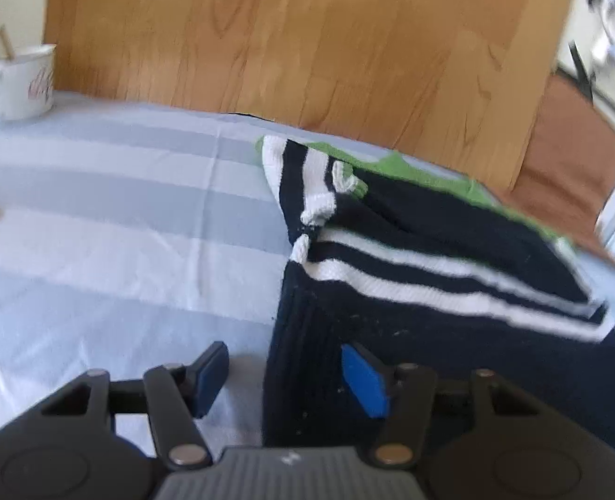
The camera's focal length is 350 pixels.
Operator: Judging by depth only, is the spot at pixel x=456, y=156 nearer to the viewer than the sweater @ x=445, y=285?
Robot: no
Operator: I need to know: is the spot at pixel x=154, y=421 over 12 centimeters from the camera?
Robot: no
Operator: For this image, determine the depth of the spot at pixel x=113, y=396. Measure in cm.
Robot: approximately 8.0 centimeters
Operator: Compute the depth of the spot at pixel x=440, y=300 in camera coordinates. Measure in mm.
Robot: approximately 218 millimeters
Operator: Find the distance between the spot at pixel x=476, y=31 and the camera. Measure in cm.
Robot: approximately 37.0 centimeters
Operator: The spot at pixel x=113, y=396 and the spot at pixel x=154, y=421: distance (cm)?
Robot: approximately 2.5 centimeters
